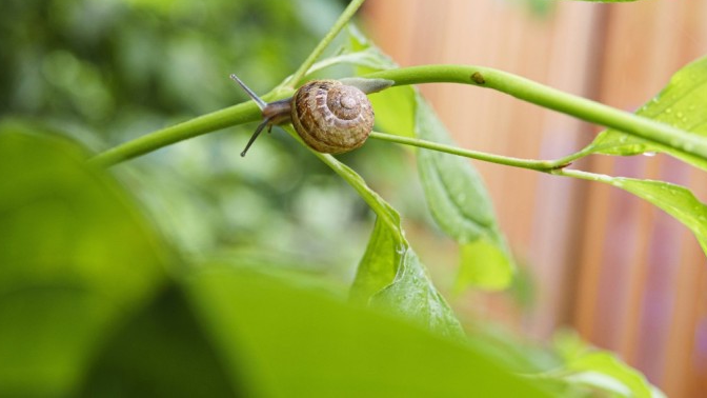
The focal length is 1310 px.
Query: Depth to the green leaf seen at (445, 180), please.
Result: Seen from the camera, the green leaf seen at (445, 180) lies at a depth of 15.1in.
